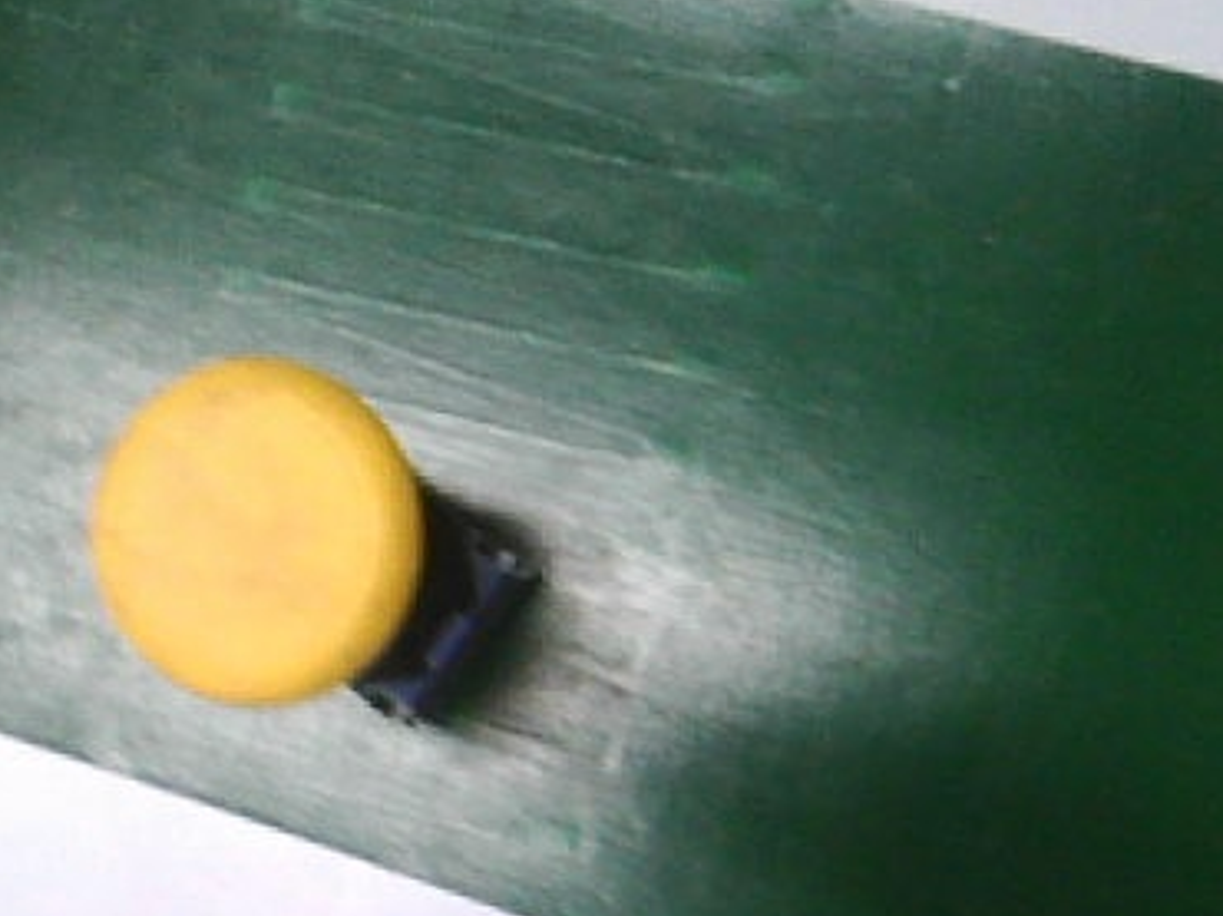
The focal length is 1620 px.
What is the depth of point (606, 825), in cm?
24.7
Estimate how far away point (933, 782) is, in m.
0.24
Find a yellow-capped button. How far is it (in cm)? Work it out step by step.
Pixel: (259, 514)
Endpoints: (138, 413), (379, 654)
Span in pixels = √((379 - 138)² + (654 - 413)²) = 341 px
True span ≈ 3.9 cm
Depth = focal length × true span / span in pixels = 1620 × 3.9 / 341 = 18.5 cm
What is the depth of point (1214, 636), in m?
0.23
